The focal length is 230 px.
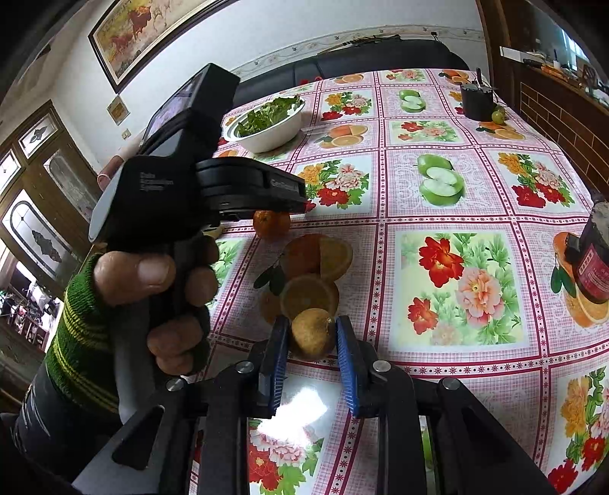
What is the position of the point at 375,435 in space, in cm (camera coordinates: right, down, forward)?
(3.6, 9.7, 10.1)

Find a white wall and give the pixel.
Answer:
(266,30)

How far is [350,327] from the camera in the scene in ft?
0.346

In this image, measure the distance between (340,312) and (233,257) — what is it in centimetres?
13.1

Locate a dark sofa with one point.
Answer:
[380, 61]

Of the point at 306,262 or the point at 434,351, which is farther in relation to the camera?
the point at 306,262

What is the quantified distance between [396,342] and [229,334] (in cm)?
12.8

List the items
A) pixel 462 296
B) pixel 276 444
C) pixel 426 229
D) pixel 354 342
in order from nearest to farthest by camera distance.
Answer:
1. pixel 354 342
2. pixel 276 444
3. pixel 462 296
4. pixel 426 229

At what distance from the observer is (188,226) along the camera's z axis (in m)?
0.095

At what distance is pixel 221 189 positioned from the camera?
9.6cm

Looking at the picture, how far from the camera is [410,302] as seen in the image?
0.481ft

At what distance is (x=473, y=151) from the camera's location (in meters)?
0.207

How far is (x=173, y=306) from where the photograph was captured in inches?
4.25

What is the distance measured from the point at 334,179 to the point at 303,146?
0.121m

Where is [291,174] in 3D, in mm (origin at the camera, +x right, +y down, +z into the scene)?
(-11, -52, 134)

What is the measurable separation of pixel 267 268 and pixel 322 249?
5.2 centimetres

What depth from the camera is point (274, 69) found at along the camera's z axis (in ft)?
3.844

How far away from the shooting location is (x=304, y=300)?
0.176 meters

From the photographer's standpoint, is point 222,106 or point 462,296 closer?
point 222,106
